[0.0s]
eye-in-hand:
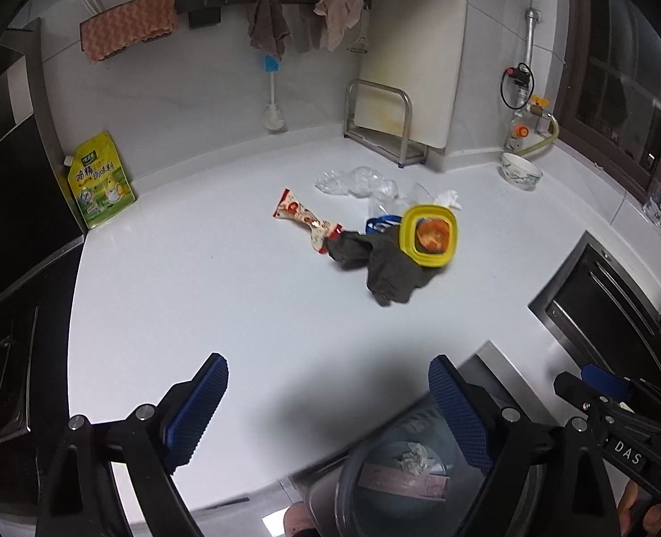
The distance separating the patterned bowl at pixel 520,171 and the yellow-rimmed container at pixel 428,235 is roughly 0.408 metres.
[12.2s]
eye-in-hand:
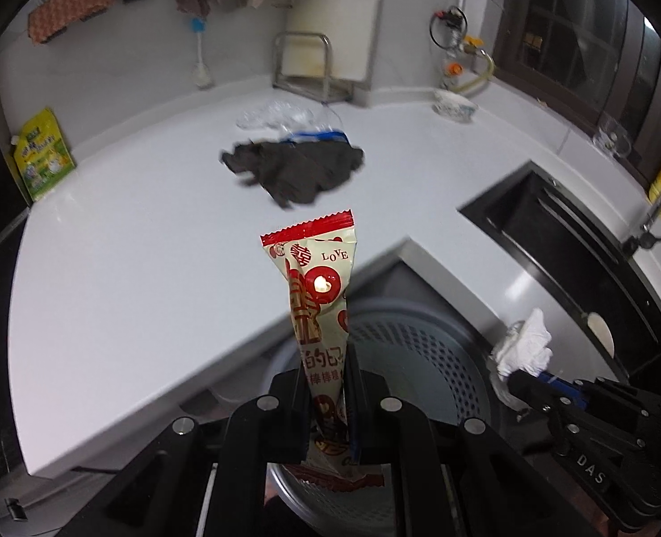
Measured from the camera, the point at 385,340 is 0.357 metres away.
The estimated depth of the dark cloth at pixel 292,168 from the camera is 0.276 metres.
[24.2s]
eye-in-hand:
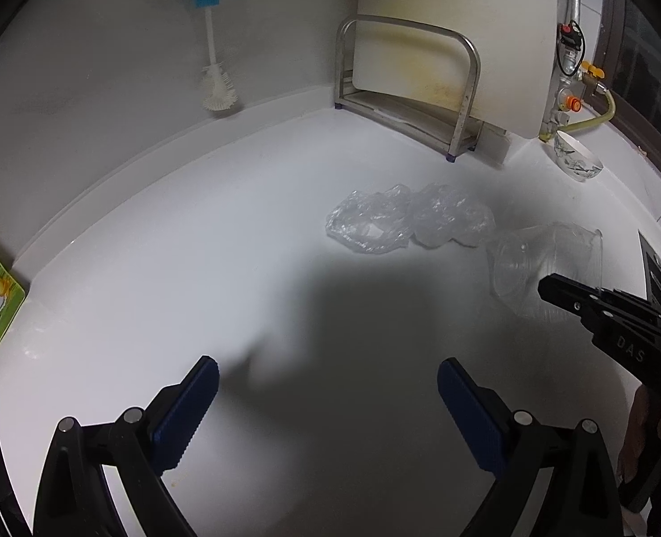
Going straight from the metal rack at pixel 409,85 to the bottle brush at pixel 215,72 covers 0.240 metres.
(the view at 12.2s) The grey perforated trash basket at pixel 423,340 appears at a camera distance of 0.328 metres.
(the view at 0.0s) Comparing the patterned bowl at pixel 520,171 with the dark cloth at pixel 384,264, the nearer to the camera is the dark cloth.
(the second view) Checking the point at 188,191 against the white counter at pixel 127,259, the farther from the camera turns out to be the point at 188,191.
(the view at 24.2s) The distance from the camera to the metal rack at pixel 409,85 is 0.288 metres.
